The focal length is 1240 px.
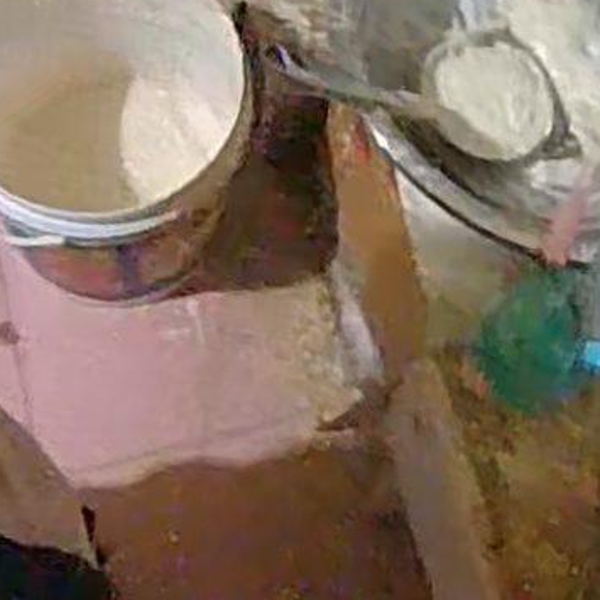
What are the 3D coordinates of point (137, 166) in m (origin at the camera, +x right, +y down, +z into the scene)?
(-0.197, -0.162, 1.490)

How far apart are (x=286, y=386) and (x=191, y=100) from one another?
0.363 meters

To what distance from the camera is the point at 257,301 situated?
4.993ft

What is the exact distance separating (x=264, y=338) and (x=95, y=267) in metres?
0.225

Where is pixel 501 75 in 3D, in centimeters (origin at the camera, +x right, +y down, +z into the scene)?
(16.2, -18.1, 99.0)

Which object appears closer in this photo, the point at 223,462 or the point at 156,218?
the point at 156,218

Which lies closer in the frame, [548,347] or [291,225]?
[548,347]

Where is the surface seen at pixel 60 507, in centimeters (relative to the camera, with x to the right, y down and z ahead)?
(-11.0, 9.5, 57.8)

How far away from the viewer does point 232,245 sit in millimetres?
1511

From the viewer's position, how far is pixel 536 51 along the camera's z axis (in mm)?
1013

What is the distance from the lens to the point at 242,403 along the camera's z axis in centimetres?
151.7

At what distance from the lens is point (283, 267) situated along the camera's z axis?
1.513 meters

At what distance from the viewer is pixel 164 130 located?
57.53 inches

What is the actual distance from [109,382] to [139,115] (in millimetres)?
328

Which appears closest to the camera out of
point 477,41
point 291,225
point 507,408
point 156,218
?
point 507,408

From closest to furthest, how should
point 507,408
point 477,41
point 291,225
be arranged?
1. point 507,408
2. point 477,41
3. point 291,225

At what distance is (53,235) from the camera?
1.204m

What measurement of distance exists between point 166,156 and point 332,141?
8.21 inches

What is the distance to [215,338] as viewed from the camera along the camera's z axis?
1.529m

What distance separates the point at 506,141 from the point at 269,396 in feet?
2.079

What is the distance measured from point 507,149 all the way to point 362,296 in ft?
1.787

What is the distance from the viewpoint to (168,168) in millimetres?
1481
